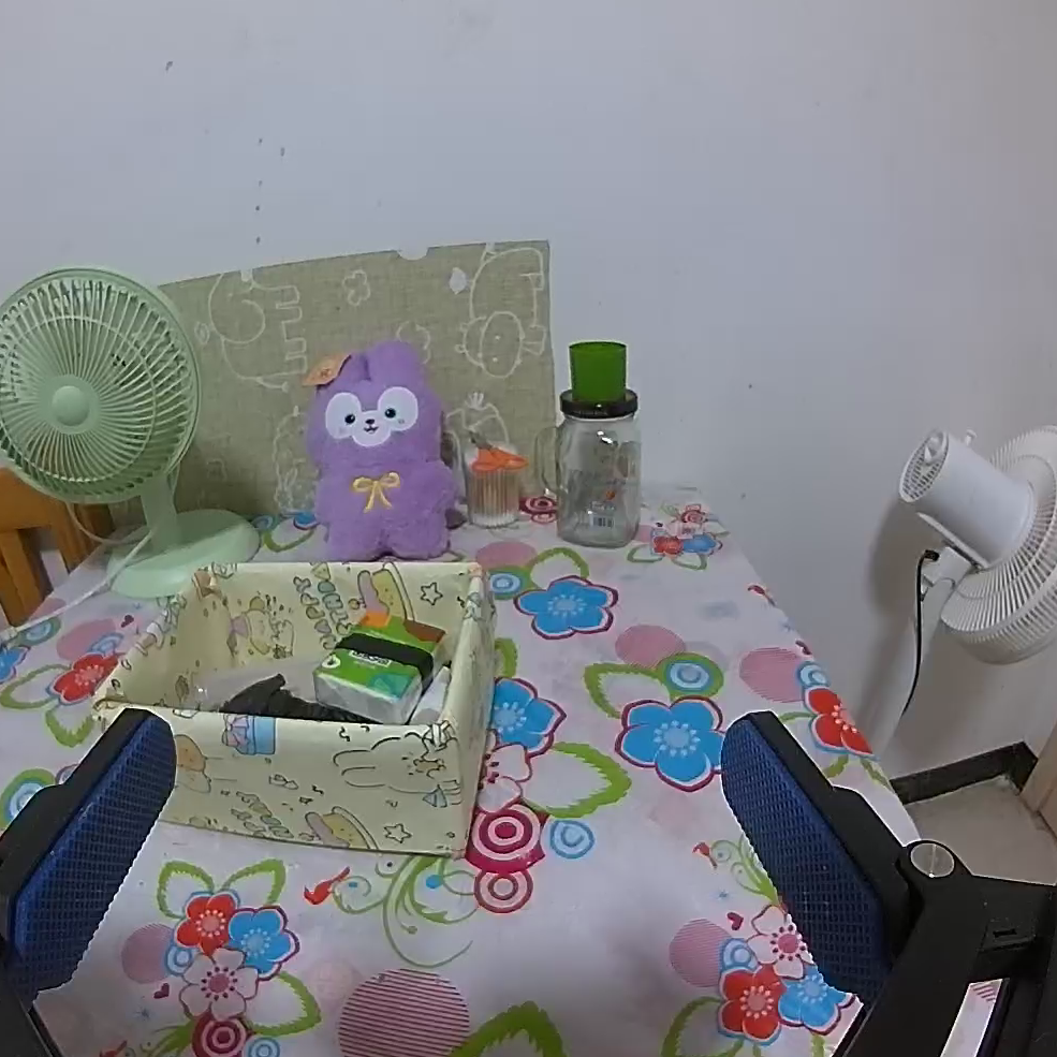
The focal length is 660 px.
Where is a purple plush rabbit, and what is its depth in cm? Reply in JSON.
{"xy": [383, 454], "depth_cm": 61.1}
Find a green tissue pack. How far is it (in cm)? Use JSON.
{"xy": [375, 669], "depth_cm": 35.0}
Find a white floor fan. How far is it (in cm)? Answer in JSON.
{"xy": [1011, 524], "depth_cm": 52.1}
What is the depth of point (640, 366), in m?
0.680
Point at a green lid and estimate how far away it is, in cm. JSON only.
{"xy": [599, 372], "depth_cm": 55.5}
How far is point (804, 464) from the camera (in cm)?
71.4
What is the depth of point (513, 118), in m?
0.572
